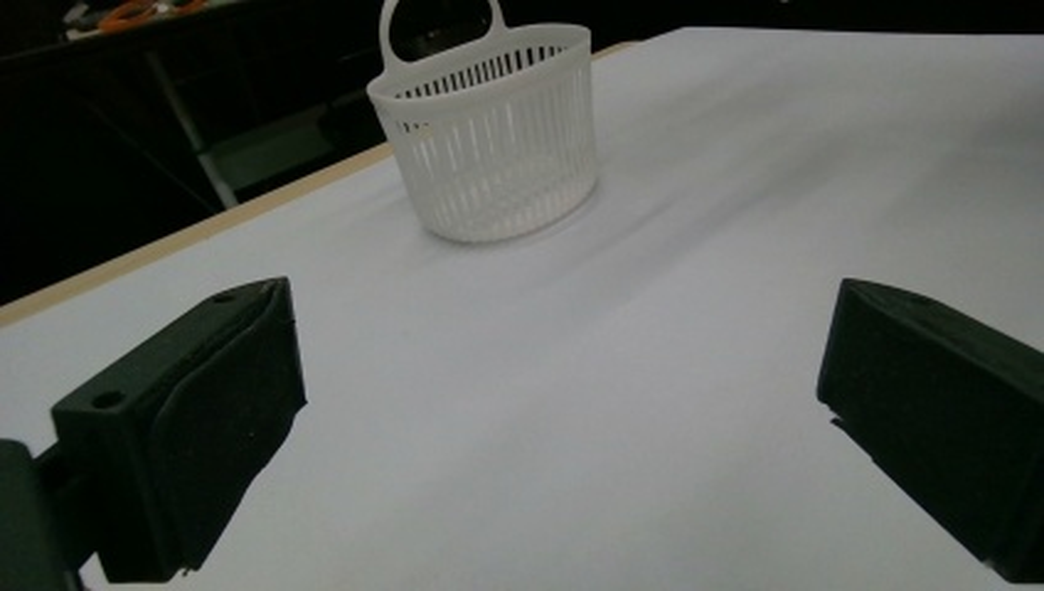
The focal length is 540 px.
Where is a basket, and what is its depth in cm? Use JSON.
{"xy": [483, 104], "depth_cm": 27.0}
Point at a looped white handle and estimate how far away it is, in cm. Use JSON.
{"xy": [392, 62], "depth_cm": 32.5}
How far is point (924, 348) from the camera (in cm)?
7.3
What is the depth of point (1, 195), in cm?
122.5
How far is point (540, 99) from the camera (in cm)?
28.3
